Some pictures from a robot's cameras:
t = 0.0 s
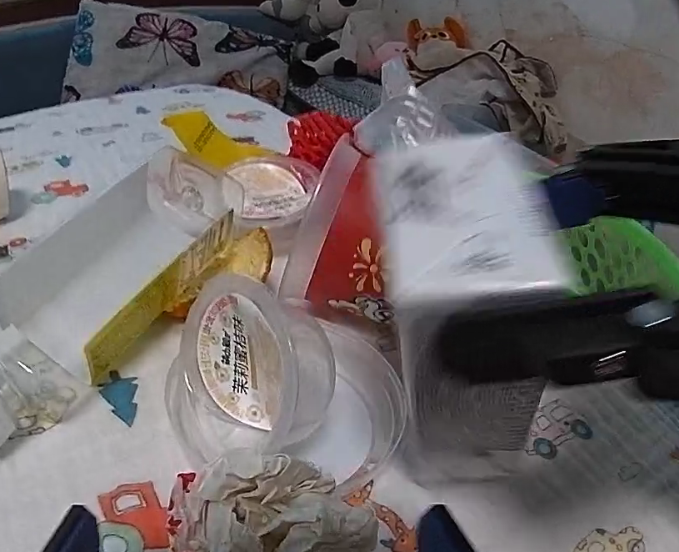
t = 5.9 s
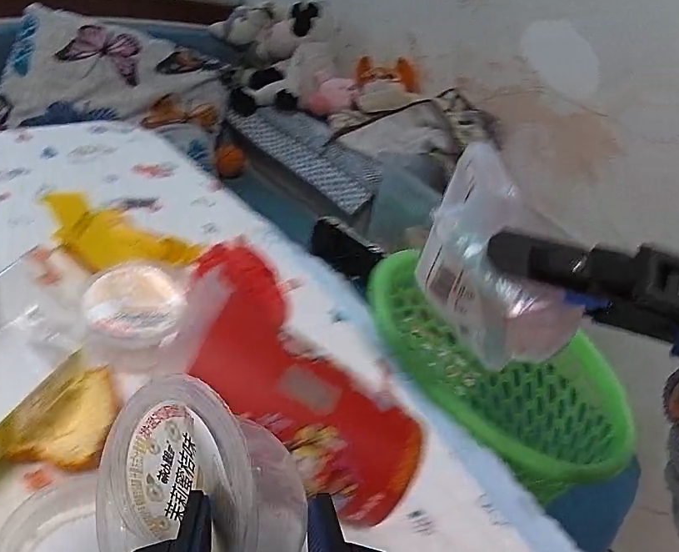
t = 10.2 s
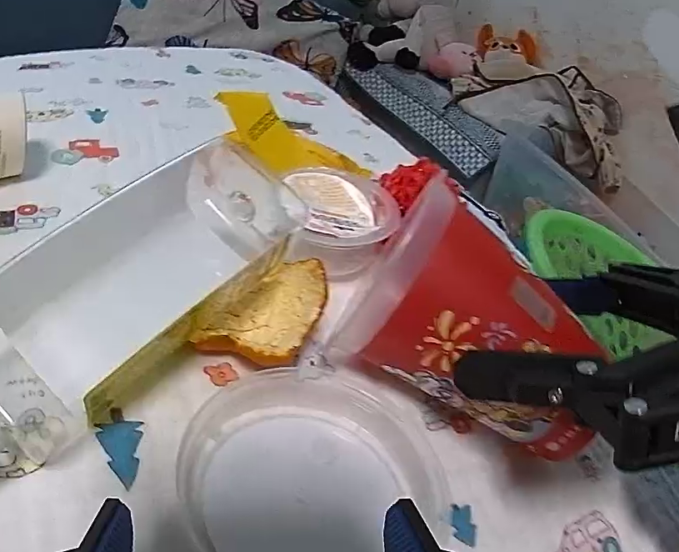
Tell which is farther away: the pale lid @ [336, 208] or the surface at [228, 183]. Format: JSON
{"answer": "pale lid @ [336, 208]"}
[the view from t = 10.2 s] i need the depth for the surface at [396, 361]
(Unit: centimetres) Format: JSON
{"answer_cm": 19}
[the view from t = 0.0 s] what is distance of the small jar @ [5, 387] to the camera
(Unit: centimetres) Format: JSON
{"answer_cm": 15}
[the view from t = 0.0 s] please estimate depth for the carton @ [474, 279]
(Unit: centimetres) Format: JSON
{"answer_cm": 11}
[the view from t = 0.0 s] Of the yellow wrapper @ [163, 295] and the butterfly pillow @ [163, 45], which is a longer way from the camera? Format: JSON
{"answer": "butterfly pillow"}
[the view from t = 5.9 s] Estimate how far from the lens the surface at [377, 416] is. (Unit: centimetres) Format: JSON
{"answer_cm": 20}
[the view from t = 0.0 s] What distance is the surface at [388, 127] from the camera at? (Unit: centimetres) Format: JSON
{"answer_cm": 24}
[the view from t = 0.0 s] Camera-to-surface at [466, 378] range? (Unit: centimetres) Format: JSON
{"answer_cm": 11}
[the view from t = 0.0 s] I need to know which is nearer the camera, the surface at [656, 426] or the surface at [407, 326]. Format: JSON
{"answer": "surface at [407, 326]"}
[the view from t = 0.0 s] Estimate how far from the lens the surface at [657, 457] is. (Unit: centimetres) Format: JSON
{"answer_cm": 23}
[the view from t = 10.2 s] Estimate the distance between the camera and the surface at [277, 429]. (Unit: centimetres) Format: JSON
{"answer_cm": 19}
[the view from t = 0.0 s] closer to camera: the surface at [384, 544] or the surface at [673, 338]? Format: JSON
{"answer": "surface at [673, 338]"}
